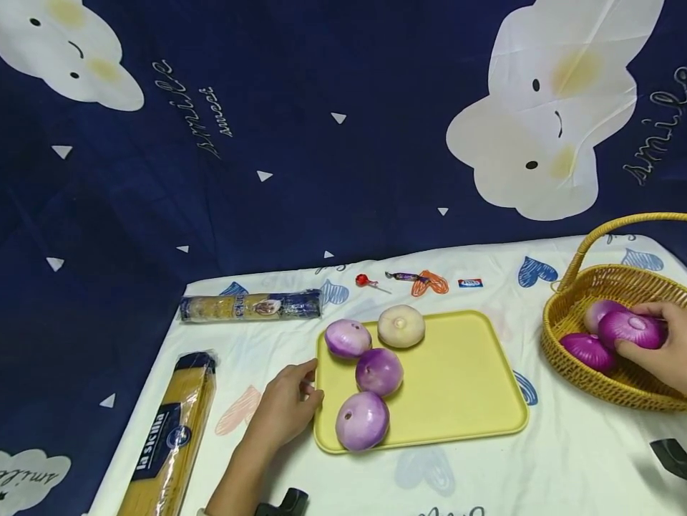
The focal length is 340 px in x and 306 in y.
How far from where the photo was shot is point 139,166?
0.556 meters

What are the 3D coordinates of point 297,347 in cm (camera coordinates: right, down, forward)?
(-7.9, 17.3, 59.3)

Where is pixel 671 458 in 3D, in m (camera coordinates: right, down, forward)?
(0.351, 0.238, 0.329)

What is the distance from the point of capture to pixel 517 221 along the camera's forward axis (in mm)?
660

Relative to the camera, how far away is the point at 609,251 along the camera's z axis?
2.119 ft

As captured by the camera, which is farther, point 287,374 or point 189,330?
point 189,330

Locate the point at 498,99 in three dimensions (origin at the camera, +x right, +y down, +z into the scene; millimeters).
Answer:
(214, -242, 446)

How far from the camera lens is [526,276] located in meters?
0.634

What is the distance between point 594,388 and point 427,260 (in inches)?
14.83

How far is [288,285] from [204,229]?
0.655ft

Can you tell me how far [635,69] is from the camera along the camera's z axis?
0.439 meters

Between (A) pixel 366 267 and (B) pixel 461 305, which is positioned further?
(A) pixel 366 267

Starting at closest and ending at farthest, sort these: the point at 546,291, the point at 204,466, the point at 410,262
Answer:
the point at 204,466 < the point at 546,291 < the point at 410,262

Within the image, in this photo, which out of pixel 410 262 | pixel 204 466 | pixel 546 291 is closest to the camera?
pixel 204 466

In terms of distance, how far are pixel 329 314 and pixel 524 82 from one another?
0.511 meters

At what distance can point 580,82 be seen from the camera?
46.4cm

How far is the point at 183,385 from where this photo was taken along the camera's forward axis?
547mm

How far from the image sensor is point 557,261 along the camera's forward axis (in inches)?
25.48

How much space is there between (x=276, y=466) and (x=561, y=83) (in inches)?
28.67

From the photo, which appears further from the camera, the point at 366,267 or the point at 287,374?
the point at 366,267

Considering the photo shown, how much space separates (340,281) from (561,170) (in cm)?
46.1

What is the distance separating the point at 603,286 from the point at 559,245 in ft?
0.474

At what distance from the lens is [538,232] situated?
684mm
